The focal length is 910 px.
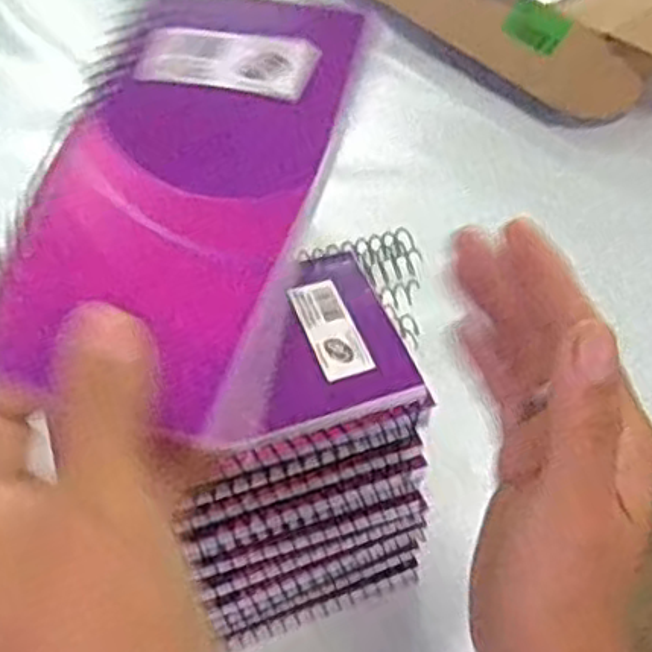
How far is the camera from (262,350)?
0.761 ft

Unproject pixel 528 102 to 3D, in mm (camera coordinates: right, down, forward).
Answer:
(150, -166, 660)

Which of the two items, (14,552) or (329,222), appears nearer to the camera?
(14,552)

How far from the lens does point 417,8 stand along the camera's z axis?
71.0 centimetres

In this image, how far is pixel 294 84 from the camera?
0.253 meters

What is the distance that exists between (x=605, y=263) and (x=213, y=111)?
1.204ft

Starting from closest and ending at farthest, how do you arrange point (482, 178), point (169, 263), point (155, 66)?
point (169, 263)
point (155, 66)
point (482, 178)

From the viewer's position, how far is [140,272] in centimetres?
24.2

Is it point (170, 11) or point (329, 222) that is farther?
point (329, 222)

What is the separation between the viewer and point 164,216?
0.248m

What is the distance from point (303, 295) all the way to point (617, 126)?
37.9 cm

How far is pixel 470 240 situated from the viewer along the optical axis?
0.997 ft

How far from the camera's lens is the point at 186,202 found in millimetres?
248

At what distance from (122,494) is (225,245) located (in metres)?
0.071

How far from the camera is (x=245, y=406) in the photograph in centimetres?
23.0

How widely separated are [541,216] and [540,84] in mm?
126

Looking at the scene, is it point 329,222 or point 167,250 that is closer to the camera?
point 167,250

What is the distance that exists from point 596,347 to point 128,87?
0.503ft

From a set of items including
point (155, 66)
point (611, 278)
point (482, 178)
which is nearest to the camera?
point (155, 66)

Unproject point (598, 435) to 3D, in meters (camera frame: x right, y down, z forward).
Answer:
(0.073, 0.029, 0.239)

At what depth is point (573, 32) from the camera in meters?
0.623

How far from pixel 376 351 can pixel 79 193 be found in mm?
132

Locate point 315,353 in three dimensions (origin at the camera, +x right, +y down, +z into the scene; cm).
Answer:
(-0.4, 1.0, 34.4)
